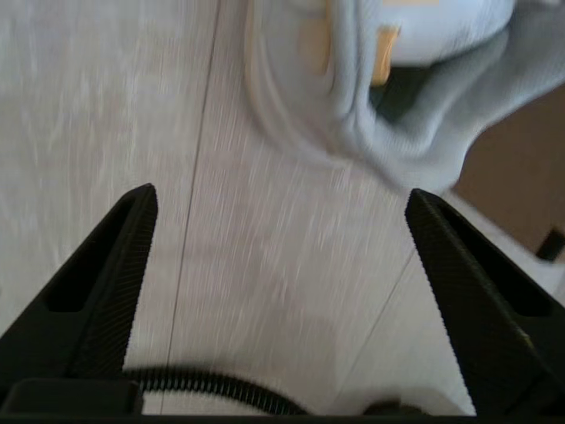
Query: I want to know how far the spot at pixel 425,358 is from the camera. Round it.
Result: 45 centimeters
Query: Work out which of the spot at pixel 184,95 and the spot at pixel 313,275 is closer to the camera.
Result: the spot at pixel 184,95
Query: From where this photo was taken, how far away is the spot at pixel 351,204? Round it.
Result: 30 centimeters
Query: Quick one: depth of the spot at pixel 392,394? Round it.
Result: 47 centimeters
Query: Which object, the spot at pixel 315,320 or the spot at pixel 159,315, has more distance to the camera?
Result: the spot at pixel 315,320
